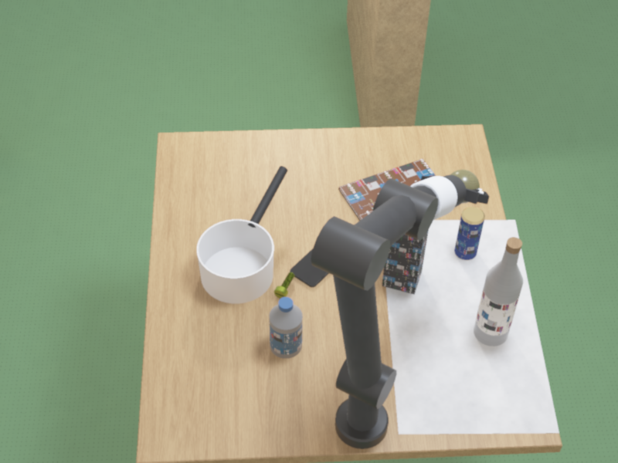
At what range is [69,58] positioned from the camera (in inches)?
160.20

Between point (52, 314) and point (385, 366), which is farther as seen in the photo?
point (52, 314)

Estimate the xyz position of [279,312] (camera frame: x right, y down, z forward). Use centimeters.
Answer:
(-6.1, 16.7, 202.7)

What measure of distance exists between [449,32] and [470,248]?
216.6cm

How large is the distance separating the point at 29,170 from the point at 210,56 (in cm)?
91.3

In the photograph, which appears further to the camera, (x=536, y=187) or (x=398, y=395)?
(x=536, y=187)

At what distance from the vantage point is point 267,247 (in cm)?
224.7

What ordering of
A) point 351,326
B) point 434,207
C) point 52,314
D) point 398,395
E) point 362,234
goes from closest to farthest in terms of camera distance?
point 362,234, point 351,326, point 434,207, point 398,395, point 52,314

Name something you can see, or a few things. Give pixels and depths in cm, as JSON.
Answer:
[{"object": "bottle", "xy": [286, 329], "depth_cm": 203.0}, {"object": "pot", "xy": [239, 254], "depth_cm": 229.3}]

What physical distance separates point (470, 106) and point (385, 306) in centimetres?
189.1

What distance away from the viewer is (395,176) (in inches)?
96.73

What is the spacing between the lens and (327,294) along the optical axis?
7.299 feet

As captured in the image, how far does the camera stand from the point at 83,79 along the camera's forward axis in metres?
3.98

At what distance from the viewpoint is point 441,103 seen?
12.858ft

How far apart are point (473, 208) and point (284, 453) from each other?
696 millimetres

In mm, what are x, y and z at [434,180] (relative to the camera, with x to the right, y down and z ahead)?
(227, -91, 1785)

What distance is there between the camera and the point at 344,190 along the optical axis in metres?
2.42

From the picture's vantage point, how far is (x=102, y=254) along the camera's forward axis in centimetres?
338.4
